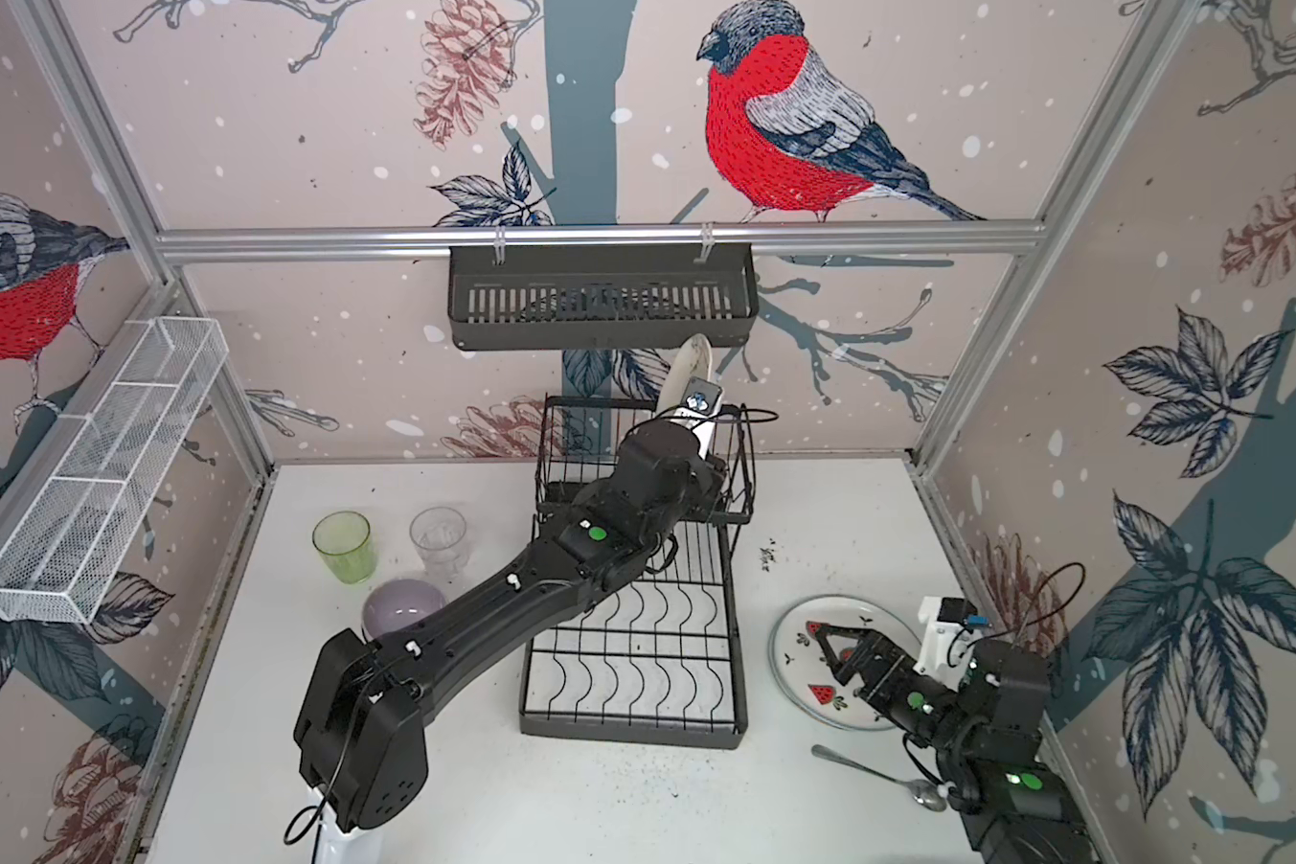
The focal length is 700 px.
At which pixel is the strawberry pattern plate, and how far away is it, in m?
(799, 661), 0.963 m
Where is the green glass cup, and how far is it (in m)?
(343, 537), 1.027 m
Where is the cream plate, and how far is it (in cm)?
(693, 352), 87.0 cm
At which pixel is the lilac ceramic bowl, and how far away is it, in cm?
(385, 612), 94.1 cm
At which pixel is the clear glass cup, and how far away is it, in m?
(440, 534), 1.089 m
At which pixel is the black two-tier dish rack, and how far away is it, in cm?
(659, 661), 96.1 cm
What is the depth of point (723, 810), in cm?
85.2
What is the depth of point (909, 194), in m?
0.930
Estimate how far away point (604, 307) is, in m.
1.065
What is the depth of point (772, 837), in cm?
83.1
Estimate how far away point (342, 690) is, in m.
0.494
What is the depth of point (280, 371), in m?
1.129
